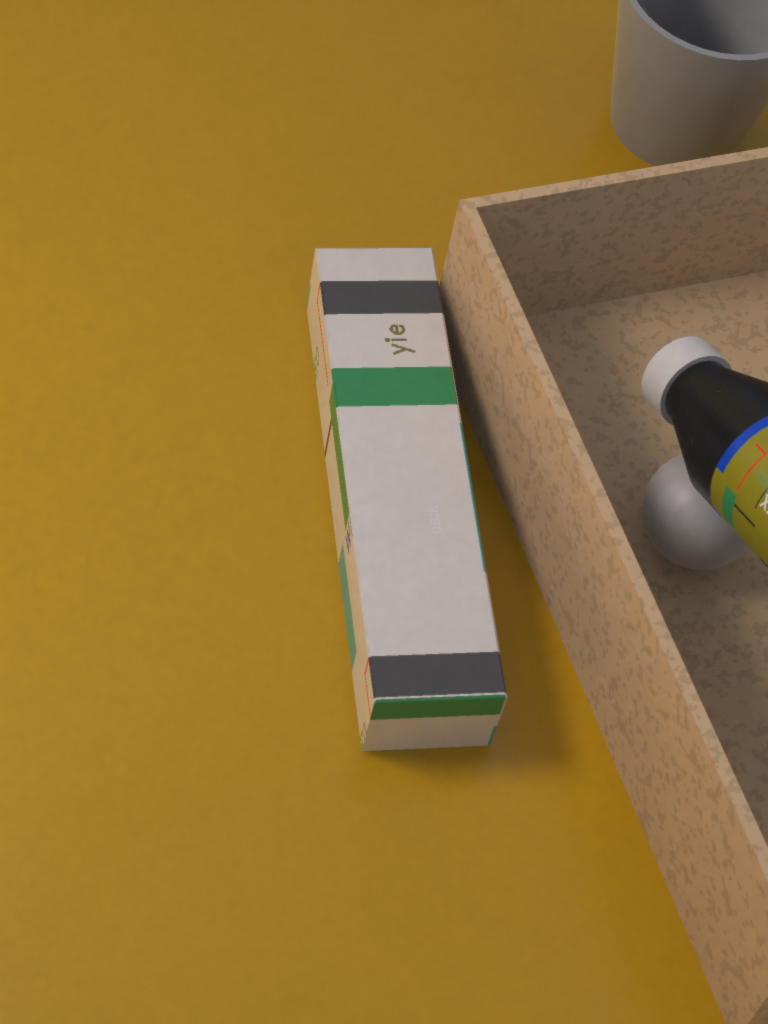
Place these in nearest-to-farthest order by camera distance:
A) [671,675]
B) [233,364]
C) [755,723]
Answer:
[671,675] < [755,723] < [233,364]

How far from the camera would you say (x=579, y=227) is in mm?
847

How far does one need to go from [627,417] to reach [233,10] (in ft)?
0.841

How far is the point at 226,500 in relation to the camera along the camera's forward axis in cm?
82.2

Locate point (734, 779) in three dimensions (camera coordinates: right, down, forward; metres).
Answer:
(0.108, 0.082, 0.698)

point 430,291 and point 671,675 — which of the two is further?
point 430,291

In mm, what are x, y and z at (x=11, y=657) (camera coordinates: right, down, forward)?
(-127, 50, 774)

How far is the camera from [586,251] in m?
0.862

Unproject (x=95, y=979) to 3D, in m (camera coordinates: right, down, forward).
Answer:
(-0.091, 0.148, 0.714)

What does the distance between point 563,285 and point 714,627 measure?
0.496ft

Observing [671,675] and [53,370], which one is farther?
[53,370]

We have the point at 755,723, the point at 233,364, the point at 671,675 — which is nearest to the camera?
the point at 671,675

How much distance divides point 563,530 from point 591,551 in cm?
2.4

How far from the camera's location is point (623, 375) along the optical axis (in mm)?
874

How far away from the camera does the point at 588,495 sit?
0.755m

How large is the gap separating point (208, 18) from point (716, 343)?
259 millimetres

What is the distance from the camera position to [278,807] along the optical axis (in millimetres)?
756

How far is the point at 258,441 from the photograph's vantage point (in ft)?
2.751

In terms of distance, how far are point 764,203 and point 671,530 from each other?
0.499ft

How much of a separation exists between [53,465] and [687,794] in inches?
10.25

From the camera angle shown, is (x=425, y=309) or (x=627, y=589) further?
(x=425, y=309)

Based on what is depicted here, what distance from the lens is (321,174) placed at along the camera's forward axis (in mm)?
916

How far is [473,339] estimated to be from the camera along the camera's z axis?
0.833 m
